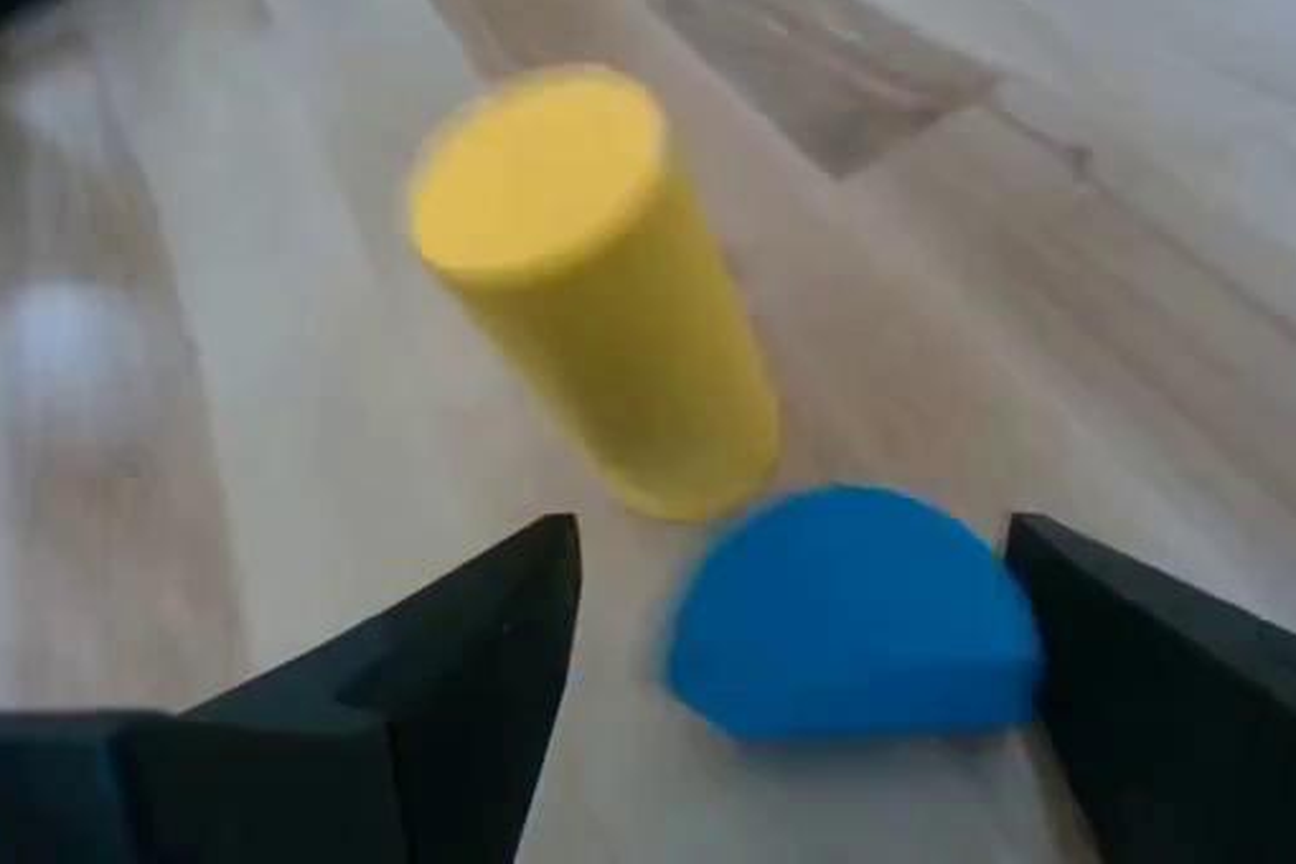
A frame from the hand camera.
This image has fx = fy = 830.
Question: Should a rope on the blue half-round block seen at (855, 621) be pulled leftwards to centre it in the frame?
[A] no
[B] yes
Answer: [B] yes

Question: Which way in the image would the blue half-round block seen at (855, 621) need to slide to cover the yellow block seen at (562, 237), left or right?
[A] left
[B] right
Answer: [A] left

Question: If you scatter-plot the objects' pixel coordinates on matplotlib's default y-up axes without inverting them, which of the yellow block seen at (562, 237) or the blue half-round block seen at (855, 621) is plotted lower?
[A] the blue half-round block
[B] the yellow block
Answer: [B] the yellow block

